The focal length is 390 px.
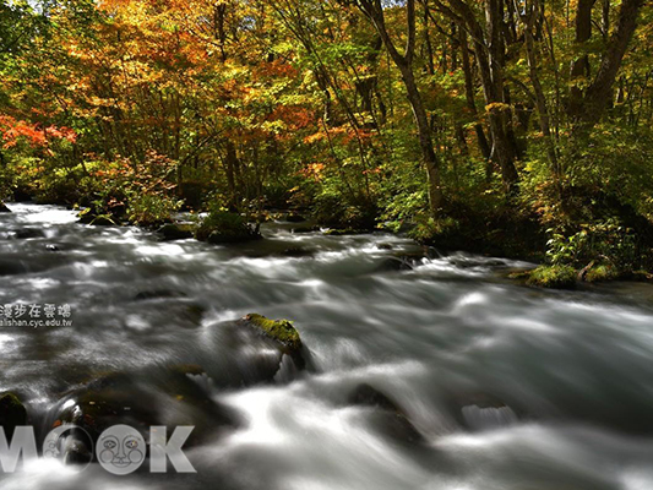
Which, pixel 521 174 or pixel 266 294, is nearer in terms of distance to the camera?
pixel 266 294

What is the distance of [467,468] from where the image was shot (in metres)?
3.01

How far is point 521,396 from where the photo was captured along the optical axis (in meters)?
3.93

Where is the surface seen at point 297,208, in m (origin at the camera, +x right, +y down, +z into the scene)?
(-1.30, -1.61, 17.29)

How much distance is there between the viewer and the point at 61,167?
20389 millimetres

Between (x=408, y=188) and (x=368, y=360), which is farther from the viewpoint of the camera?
(x=408, y=188)

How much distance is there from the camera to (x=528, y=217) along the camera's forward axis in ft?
28.6

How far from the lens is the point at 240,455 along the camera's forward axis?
2939 millimetres

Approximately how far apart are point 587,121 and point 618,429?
23.6 feet

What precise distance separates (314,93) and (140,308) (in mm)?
7797

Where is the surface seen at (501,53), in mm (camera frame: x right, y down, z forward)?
(5006, -5476, 11015)

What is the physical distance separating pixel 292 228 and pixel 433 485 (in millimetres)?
10484

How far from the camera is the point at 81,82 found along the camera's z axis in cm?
1395

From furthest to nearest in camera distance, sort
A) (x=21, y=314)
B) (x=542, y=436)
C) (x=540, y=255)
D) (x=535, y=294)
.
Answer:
1. (x=540, y=255)
2. (x=535, y=294)
3. (x=21, y=314)
4. (x=542, y=436)

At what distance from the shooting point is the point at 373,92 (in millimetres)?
18735

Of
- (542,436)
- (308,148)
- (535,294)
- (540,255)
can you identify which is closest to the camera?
(542,436)

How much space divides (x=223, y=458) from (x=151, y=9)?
15316 millimetres

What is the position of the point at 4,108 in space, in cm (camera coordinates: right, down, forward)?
(-1382, -586, 1686)

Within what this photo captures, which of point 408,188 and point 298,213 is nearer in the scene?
point 408,188

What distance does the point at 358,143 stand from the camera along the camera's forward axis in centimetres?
1289

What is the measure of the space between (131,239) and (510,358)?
9434 millimetres

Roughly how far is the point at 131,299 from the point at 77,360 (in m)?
2.34

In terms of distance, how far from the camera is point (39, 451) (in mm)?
2632
